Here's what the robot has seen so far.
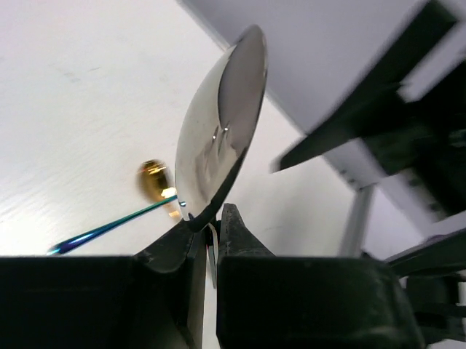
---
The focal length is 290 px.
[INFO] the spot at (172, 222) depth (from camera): 13.6 inches.
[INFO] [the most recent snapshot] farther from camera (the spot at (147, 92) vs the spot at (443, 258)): The spot at (147, 92).
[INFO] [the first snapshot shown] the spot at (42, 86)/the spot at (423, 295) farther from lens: The spot at (423, 295).
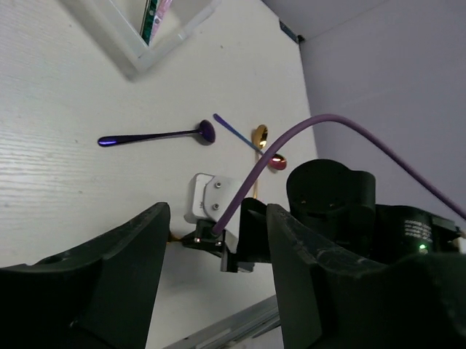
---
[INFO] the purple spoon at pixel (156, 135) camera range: 15.2 inches.
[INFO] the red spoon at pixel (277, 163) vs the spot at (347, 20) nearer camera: The red spoon at pixel (277, 163).
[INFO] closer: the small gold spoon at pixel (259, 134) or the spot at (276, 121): The small gold spoon at pixel (259, 134).
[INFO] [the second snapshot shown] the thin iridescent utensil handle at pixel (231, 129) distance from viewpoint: 20.7 inches.
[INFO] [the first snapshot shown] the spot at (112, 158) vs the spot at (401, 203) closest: The spot at (112, 158).
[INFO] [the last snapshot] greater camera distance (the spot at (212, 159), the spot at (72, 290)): The spot at (212, 159).
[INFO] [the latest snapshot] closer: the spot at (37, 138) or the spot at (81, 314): The spot at (81, 314).
